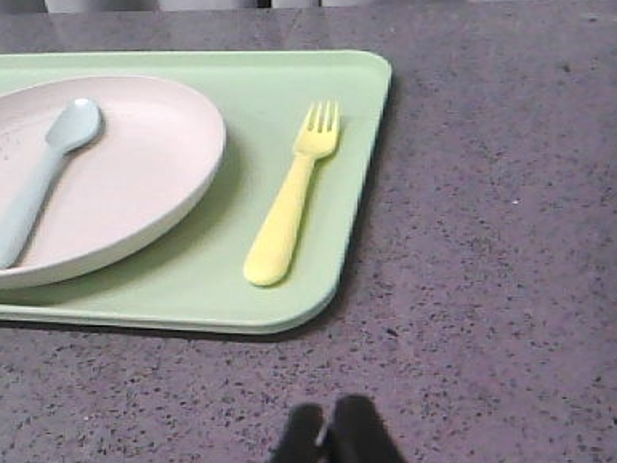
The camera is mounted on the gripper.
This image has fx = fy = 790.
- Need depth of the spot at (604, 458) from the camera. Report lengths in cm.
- 29cm
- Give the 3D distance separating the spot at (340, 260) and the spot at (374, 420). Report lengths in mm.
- 270mm
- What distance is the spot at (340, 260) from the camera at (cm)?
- 37cm
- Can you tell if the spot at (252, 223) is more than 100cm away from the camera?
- no
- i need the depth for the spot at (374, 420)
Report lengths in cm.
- 10cm
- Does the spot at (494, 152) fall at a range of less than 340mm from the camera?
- no
